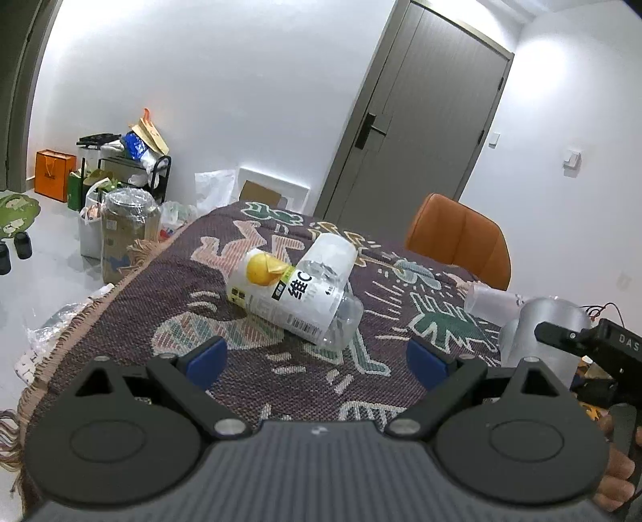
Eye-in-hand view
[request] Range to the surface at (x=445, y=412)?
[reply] 0.06 m.
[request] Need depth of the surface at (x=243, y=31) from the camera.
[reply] 1.30 m.
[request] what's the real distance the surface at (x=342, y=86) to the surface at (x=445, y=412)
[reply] 1.80 m.
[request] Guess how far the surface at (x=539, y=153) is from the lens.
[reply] 1.11 m.
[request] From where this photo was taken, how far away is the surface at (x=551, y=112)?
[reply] 1.02 m.
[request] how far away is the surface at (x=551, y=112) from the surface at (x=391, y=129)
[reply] 0.96 m.
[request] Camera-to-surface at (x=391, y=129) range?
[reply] 1.61 m.
